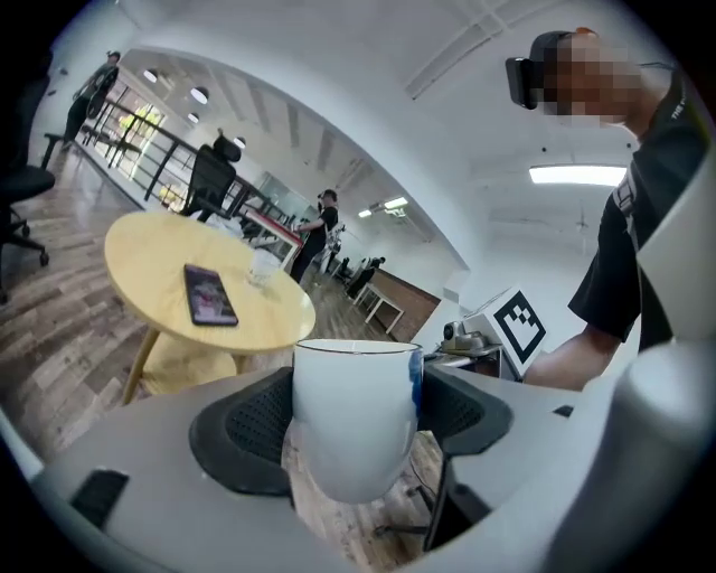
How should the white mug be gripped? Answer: Gently but firmly, keeping it upright
Need depth of the spot at pixel (338,266) from the camera. Answer: Its depth is about 5.71 m.
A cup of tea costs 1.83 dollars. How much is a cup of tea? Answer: A cup of tea costs 1.83 dollars.
Is the spot at pixel (234,331) further back in the scene than the spot at pixel (508,250)? True or false? Answer: False.
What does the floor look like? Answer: Brownish-grey wood planks
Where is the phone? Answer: The phone is on the round wooden table.
